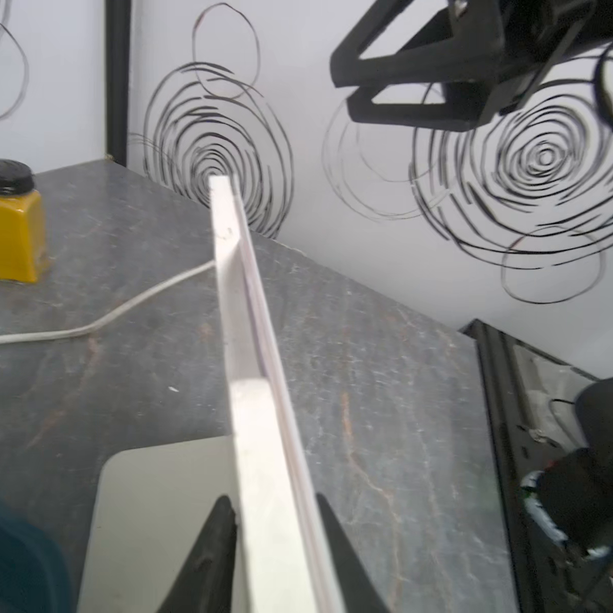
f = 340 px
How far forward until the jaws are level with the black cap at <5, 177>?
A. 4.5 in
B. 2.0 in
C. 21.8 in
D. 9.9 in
D.
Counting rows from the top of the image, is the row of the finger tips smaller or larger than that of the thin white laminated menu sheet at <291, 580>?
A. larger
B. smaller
B.
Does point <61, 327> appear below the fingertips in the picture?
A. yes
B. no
B.
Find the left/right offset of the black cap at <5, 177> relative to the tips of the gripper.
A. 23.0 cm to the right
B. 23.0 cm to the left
B.
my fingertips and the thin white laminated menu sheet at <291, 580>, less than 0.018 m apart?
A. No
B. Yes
A.
